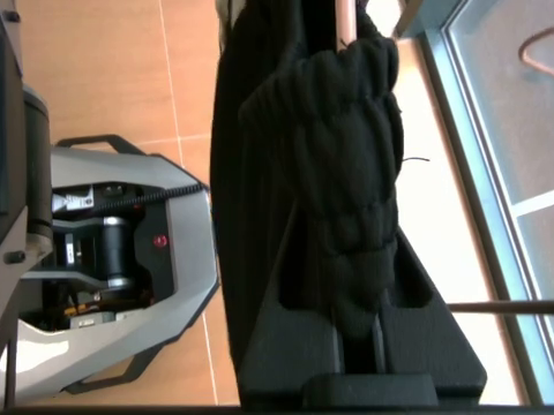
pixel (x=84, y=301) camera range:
102.8 cm
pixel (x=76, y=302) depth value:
103.0 cm
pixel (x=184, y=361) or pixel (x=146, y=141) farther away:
pixel (x=146, y=141)
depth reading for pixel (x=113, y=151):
109.5 cm
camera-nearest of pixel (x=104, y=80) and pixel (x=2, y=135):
pixel (x=2, y=135)
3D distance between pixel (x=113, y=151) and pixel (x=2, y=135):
81.0 cm
